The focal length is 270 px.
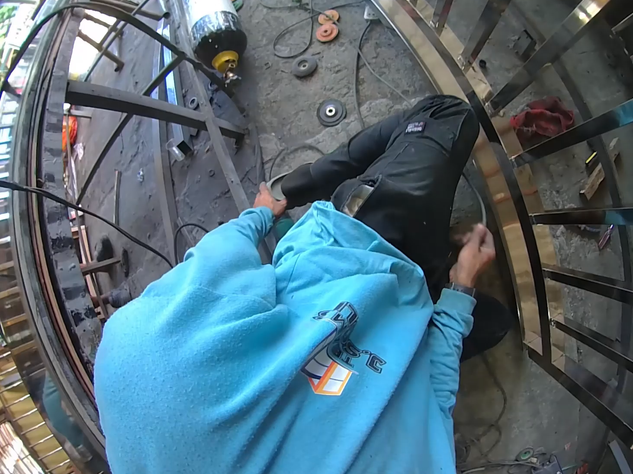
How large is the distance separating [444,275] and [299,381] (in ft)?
1.370

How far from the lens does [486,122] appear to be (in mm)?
455

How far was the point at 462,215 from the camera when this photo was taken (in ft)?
2.308

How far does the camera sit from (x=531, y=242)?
439 mm

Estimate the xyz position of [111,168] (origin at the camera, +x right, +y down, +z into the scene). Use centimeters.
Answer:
(-131.9, -44.8, 128.9)

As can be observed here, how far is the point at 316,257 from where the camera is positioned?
13.98 inches

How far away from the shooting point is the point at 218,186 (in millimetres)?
979

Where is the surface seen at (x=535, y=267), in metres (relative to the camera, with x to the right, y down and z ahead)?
(0.492, 0.065, 0.446)

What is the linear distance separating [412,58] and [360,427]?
90.7 cm

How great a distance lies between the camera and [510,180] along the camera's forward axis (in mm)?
439

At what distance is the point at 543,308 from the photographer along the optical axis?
430 mm

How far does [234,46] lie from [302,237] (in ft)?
2.825

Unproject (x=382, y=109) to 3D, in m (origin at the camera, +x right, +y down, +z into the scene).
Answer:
(0.203, -0.403, 0.749)

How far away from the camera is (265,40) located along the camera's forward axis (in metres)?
0.855

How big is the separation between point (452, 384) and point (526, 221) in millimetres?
365

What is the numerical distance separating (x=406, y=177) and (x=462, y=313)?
257 mm

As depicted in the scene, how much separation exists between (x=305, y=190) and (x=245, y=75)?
26.62 inches

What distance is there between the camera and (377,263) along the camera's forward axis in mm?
363
